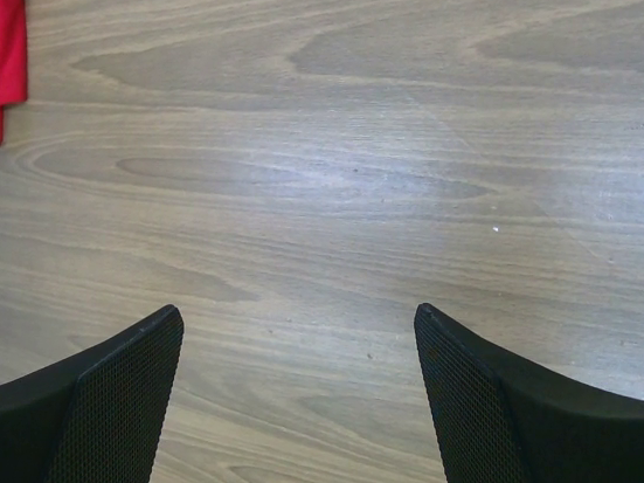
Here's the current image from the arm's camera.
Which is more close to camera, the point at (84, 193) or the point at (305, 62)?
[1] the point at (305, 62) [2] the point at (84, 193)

1

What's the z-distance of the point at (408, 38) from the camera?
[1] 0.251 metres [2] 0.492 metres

1

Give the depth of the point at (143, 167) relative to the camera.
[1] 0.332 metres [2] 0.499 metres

1

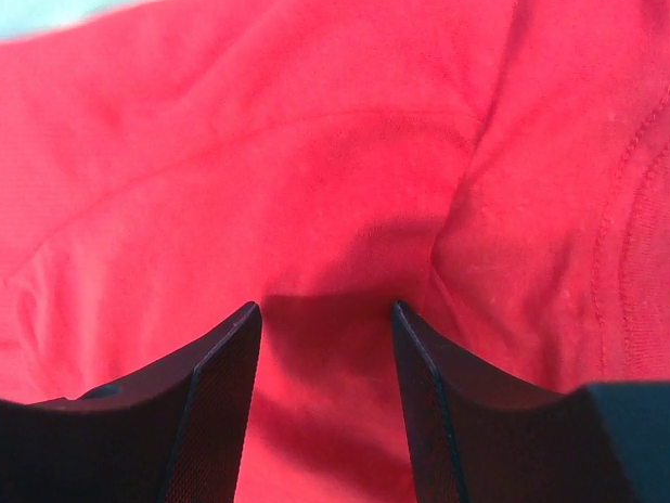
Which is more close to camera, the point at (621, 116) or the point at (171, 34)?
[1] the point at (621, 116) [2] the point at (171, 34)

1

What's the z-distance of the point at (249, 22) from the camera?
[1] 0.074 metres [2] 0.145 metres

2

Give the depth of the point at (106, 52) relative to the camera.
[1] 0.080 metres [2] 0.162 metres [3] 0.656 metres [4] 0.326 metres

2

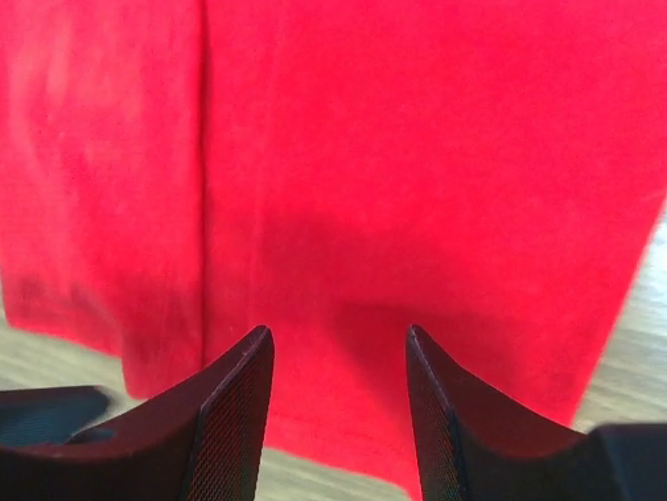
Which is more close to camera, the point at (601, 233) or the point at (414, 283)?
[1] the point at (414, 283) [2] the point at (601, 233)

2

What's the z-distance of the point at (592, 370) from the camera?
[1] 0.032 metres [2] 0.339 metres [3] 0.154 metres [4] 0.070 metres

3

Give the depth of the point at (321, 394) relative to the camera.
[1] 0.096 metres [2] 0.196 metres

2

